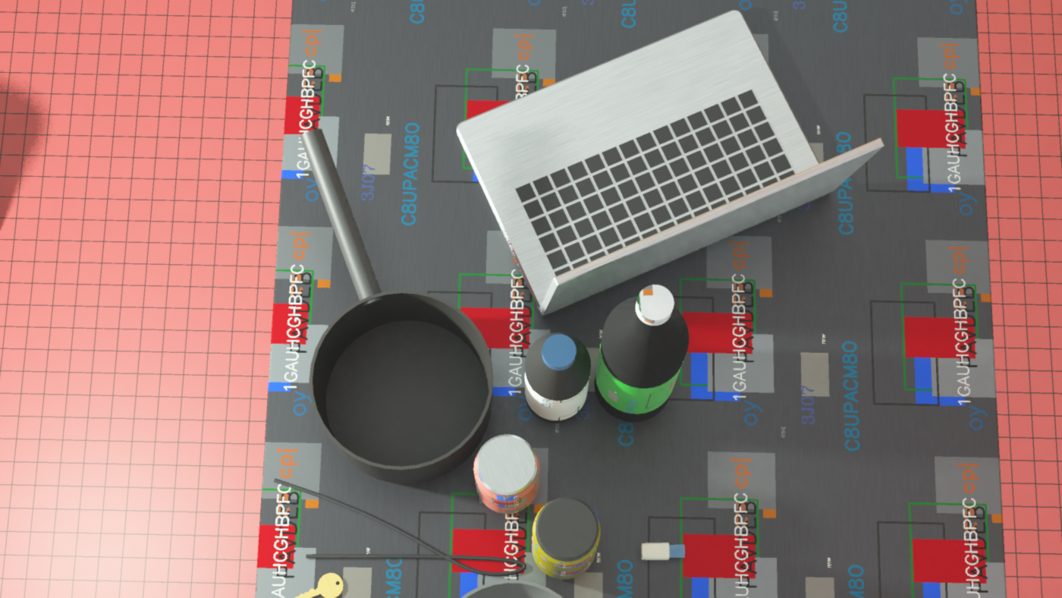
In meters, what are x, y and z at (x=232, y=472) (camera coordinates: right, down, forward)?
(-0.438, 0.255, 2.571)

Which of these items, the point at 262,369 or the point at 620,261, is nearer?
the point at 620,261

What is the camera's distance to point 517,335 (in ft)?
5.66

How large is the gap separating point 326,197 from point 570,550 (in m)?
0.40

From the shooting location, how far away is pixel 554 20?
5.954ft

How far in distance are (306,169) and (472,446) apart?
0.34 metres

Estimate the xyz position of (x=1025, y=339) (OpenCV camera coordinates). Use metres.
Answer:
(0.744, 0.061, 2.630)

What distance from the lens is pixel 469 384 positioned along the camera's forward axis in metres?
1.71

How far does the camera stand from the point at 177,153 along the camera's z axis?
8.869 ft

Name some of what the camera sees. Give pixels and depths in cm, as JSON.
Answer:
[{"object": "jar", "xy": [565, 538], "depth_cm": 153.5}, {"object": "laptop", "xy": [645, 161], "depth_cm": 176.1}]

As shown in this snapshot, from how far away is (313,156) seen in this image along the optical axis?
1.65 m

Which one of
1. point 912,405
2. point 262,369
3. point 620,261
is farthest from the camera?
point 262,369

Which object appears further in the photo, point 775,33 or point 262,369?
point 262,369

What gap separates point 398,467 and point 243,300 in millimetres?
1104

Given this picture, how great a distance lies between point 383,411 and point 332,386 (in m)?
0.06

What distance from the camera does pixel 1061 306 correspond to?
8.677ft

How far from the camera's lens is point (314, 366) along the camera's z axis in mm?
1622

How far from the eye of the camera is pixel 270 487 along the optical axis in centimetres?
168.4
